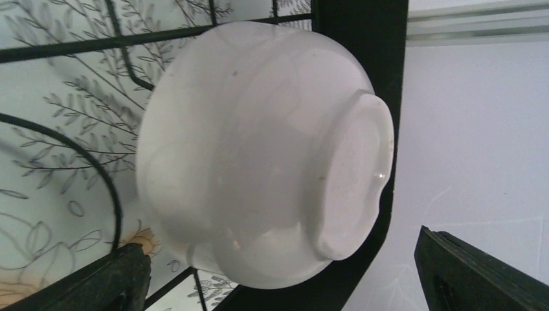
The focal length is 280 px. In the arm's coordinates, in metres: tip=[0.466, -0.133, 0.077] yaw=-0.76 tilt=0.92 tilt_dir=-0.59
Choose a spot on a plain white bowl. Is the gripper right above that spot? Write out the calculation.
Plain white bowl: pixel (265, 144)
Spot straight below the gripper: (176, 203)
Offset right in the picture ~ -0.008 m (measured parallel to the ground, though from here the point appears right of the landing spot)
Offset up in the picture ~ 0.042 m
Picture right, in the arm's axes = (cos(yaw), sin(yaw)) = (cos(-0.76), sin(-0.76)) = (0.725, -0.689)
Picture up, in the arm's axes = (-sin(yaw), cos(yaw)) = (0.689, 0.725)
Move = offset right * picture right + offset up * picture up = -0.008 * (0.725, -0.689) + 0.042 * (0.689, 0.725) = (0.023, 0.036) m
Goal = tip + move = (0.466, -0.133) + (0.023, 0.036) = (0.489, -0.097) m
Distance to move = sqrt(0.023**2 + 0.036**2) = 0.043 m
Lined up (within 0.02 m)? 0.043 >= 0.02, so no
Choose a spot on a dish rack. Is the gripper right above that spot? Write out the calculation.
Dish rack: pixel (364, 24)
Spot straight below the gripper: (176, 203)
Offset right in the picture ~ 0.094 m
Offset up in the picture ~ 0.084 m
Picture right, in the arm's axes = (cos(yaw), sin(yaw)) = (cos(-0.76), sin(-0.76)) = (0.725, -0.689)
Picture up, in the arm's axes = (-sin(yaw), cos(yaw)) = (0.689, 0.725)
Move = offset right * picture right + offset up * picture up = 0.094 * (0.725, -0.689) + 0.084 * (0.689, 0.725) = (0.126, -0.004) m
Goal = tip + move = (0.466, -0.133) + (0.126, -0.004) = (0.592, -0.137) m
Distance to move = sqrt(0.126**2 + (-0.004)**2) = 0.126 m
Lined up (within 0.02 m)? 0.126 >= 0.02, so no
